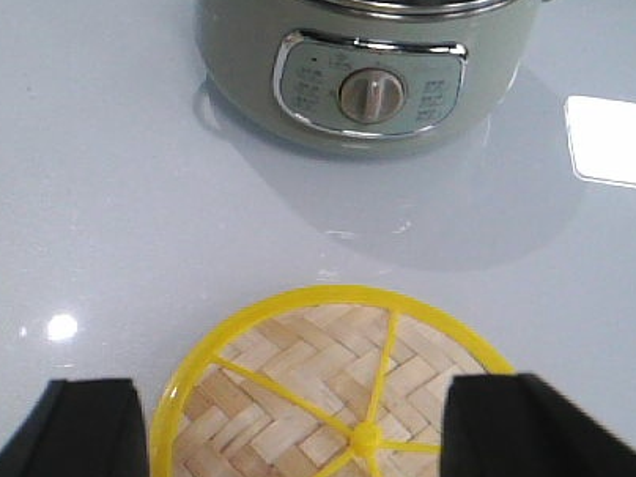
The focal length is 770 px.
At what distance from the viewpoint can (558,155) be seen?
0.604 meters

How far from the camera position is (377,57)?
0.468 m

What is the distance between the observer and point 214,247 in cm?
51.0

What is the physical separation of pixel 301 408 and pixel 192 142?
23.6 cm

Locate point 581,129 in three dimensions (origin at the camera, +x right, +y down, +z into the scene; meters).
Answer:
(0.207, -0.086, 0.625)

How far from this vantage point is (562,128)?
2.040 feet

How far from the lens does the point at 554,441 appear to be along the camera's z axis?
10.0cm

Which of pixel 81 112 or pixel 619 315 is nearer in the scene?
pixel 619 315

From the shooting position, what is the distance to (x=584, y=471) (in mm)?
91

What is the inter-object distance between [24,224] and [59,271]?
0.046 meters

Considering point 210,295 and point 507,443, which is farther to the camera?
point 210,295

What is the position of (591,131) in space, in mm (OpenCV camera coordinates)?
(214, -84, 625)

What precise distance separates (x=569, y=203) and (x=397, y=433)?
0.252 m

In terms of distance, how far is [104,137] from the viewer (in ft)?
1.821

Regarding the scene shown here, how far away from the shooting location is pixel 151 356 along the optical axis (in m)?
0.458

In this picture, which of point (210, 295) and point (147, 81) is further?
point (147, 81)

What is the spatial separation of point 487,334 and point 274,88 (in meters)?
0.208

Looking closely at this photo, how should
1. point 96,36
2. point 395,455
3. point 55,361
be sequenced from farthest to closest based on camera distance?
point 96,36 > point 55,361 > point 395,455

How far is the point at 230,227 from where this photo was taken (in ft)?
1.714

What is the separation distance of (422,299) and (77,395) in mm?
416

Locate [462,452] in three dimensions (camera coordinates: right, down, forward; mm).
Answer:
(19, 29, 107)

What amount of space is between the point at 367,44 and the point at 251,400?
21.8 centimetres

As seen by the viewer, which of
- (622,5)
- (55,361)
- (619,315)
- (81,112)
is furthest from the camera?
(622,5)
